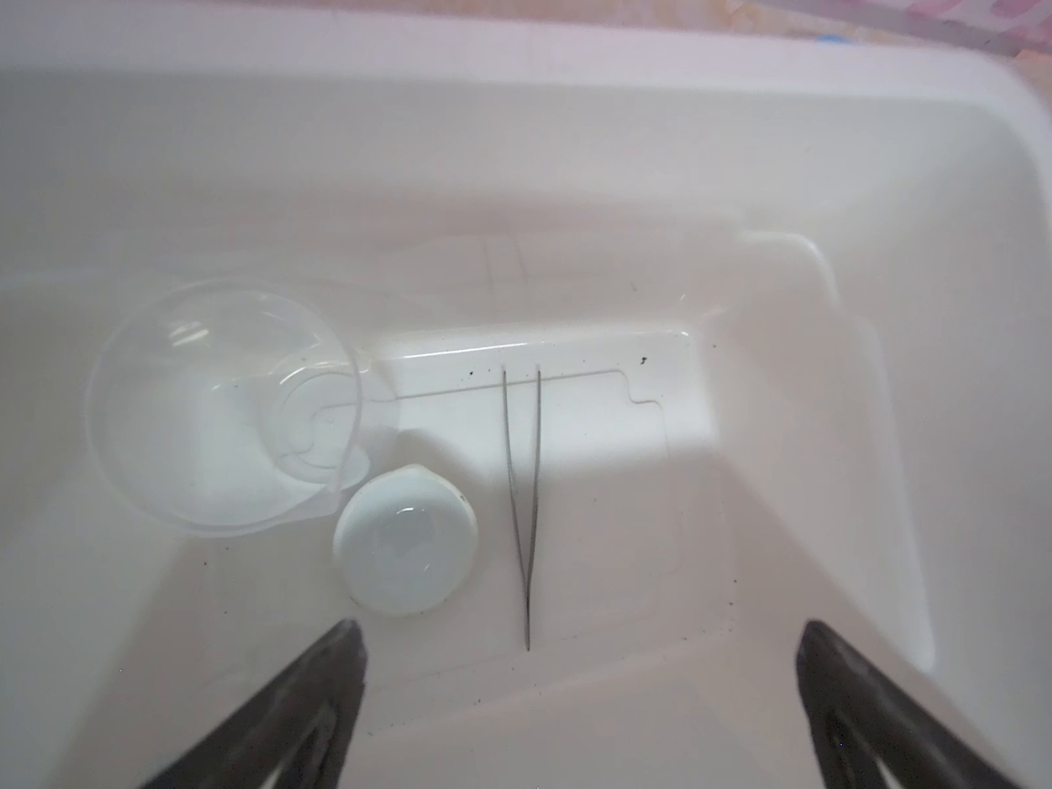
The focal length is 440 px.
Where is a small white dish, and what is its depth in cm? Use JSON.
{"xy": [406, 540], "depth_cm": 22.0}
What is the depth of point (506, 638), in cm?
23.9
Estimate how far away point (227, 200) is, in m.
0.11
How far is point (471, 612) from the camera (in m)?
0.24
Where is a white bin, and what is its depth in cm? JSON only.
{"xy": [781, 62], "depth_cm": 10.2}
